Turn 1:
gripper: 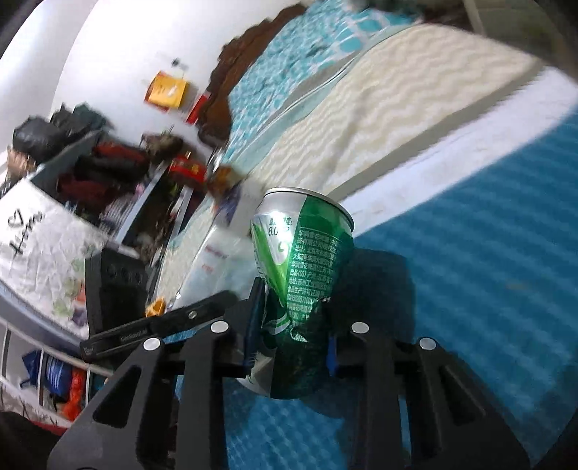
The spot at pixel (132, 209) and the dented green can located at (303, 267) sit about 185.2 cm from each other.
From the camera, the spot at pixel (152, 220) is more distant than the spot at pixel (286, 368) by 159.6 cm.
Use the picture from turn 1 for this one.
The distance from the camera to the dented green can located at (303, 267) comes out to 9.4 cm.
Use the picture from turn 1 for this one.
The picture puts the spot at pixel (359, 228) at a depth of 15.8 cm.
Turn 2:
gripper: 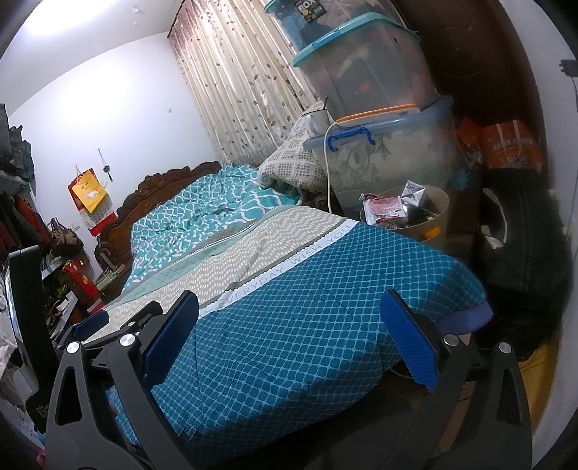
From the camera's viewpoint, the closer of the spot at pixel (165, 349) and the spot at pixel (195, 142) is the spot at pixel (165, 349).
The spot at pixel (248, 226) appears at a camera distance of 82.3 cm.
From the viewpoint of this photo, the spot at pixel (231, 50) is 145.7 cm away.
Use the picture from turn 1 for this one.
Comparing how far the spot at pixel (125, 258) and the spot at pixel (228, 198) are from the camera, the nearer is the spot at pixel (125, 258).
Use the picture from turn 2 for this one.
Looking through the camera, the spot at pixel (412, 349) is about 7.6 cm away.
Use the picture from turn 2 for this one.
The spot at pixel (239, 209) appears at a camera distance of 106.1 cm.
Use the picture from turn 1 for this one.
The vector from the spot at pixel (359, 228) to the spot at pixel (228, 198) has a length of 20.2 cm.
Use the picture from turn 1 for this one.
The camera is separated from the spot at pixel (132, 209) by 145.7 cm.
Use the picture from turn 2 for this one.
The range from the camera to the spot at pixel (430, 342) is 6.6 cm.
